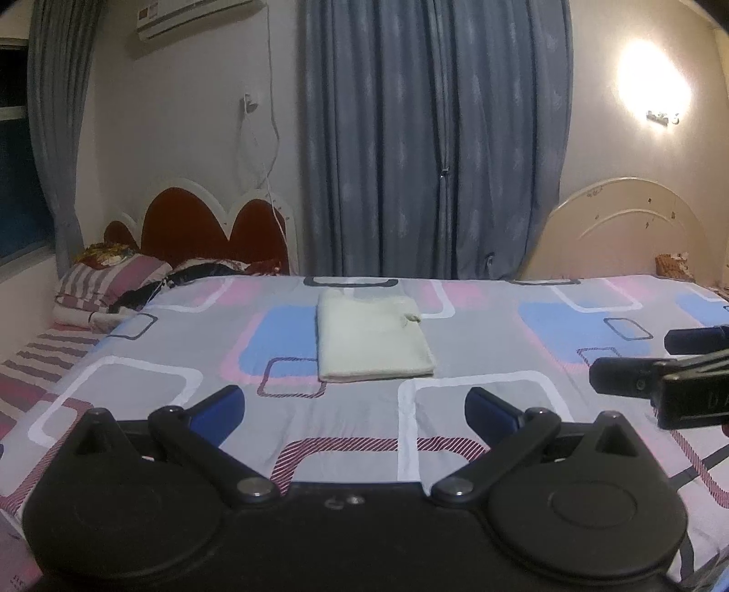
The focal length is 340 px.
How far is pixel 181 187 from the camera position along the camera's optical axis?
1.662 meters

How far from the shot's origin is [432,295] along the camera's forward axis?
795mm

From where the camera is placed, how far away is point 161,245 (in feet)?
5.760

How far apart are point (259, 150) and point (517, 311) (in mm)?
1547

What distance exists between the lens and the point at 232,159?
64.51 inches

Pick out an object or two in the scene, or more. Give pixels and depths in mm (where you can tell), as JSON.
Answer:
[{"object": "headboard", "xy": [200, 223], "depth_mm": 1720}, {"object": "air conditioner", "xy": [191, 17]}, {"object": "bed", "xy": [444, 406], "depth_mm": 441}, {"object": "cream garment", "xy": [374, 337], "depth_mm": 575}]

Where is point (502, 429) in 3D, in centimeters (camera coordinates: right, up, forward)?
(4.7, -3.9, 10.0)

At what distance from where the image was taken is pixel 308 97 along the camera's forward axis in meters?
1.403

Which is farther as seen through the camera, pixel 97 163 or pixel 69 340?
pixel 97 163

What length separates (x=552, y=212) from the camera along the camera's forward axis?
1.542 metres

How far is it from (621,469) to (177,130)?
2166mm

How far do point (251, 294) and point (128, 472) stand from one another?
2.659ft

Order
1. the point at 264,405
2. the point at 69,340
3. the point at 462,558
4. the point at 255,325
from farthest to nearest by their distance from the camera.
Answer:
the point at 69,340 → the point at 255,325 → the point at 264,405 → the point at 462,558

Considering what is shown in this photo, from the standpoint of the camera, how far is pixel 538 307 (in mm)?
710

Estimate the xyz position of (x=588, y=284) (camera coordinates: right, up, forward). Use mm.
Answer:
(669, 73, 819)

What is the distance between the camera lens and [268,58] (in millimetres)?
1411

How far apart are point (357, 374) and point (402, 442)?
0.473ft
